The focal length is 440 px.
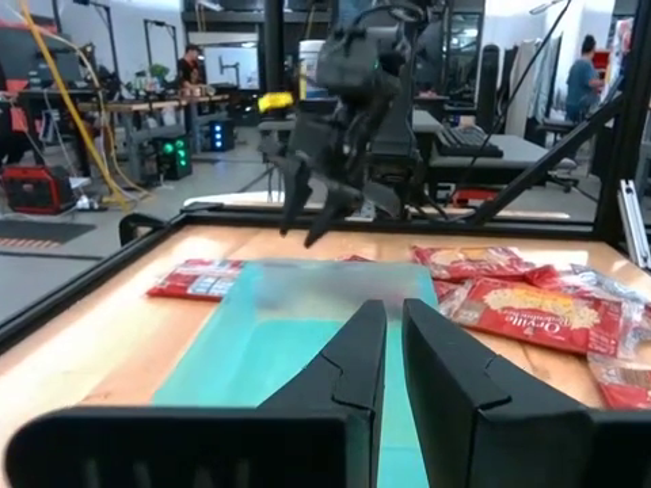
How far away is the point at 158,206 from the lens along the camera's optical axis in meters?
4.094

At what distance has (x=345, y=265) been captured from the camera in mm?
501

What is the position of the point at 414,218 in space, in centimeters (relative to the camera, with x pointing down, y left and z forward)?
(-4.4, -15.7, 76.3)

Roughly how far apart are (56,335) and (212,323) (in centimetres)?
18.1

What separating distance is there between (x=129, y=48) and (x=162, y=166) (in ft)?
4.498

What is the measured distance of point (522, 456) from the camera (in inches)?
1.78

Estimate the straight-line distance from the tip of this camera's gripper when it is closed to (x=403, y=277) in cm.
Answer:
37.9

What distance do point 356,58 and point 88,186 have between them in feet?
14.812

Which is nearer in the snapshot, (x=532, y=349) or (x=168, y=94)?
(x=532, y=349)

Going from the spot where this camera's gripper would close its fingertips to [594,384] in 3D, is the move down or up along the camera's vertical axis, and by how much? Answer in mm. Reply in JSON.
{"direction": "down", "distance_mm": 101}

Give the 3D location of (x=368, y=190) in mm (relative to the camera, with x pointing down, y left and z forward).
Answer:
(-59, -48, 482)

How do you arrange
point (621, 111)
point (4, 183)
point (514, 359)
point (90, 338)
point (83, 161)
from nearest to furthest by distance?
point (514, 359), point (90, 338), point (621, 111), point (4, 183), point (83, 161)

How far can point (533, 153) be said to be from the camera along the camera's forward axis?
1160 millimetres

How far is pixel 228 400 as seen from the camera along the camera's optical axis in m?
0.355

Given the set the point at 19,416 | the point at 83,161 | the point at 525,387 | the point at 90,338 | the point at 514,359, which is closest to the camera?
the point at 525,387

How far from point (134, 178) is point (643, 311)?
4.940 m

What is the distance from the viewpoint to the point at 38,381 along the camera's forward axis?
1.258ft

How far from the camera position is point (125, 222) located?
2.383 ft

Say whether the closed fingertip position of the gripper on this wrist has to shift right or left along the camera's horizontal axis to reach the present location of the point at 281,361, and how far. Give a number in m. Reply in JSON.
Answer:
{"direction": "left", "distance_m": 0.057}

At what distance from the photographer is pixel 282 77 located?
114.0 cm

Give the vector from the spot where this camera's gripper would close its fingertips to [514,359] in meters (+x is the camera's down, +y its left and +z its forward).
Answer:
(0.088, -0.159, 0.288)

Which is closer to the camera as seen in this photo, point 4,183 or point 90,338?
point 90,338

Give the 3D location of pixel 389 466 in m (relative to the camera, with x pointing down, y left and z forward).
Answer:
(0.148, -0.043, 0.287)

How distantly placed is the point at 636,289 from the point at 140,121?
204.84 inches

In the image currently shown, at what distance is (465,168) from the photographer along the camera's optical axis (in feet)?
3.484

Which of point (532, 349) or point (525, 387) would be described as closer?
point (525, 387)

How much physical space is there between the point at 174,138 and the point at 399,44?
5045 mm
